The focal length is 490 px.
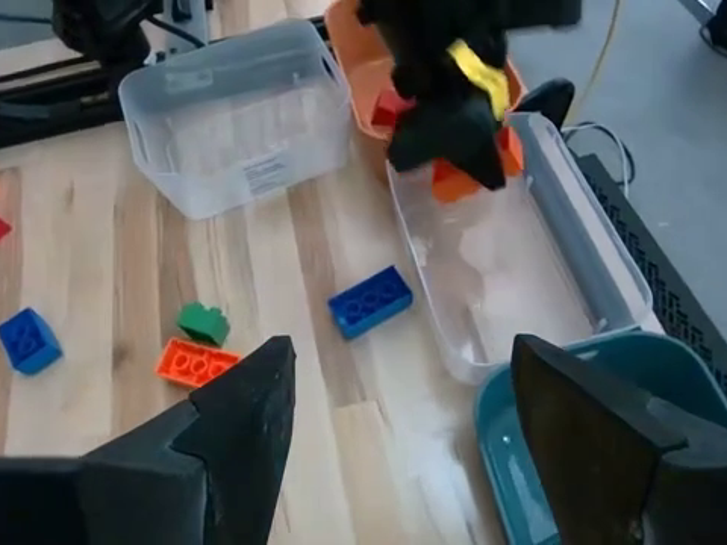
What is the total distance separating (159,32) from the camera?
23.25 inches

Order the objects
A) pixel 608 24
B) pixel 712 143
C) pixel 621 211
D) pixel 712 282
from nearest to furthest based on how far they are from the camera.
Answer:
pixel 621 211, pixel 712 282, pixel 712 143, pixel 608 24

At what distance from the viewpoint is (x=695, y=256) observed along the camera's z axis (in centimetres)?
137.3

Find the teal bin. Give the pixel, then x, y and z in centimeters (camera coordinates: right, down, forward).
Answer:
[517,470], at (11.0, 14.2, 35.3)

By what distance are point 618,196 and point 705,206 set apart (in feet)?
2.915

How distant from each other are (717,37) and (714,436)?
2.203 m

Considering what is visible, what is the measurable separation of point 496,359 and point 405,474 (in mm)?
115

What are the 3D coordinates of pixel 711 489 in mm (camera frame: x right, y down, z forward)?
(37, 23, 52)

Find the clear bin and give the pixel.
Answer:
(499,259)

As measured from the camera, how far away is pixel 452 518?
34.4cm

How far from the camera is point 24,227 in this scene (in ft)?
1.606

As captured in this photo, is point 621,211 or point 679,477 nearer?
point 679,477

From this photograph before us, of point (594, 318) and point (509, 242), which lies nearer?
point (594, 318)

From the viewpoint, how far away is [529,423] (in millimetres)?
96

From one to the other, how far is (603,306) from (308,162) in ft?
0.951

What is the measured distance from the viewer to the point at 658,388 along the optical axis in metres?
0.336

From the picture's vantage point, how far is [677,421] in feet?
0.219

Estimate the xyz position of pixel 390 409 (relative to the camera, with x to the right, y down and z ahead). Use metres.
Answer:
(0.020, 0.106, 0.382)

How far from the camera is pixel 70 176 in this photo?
1.698 feet
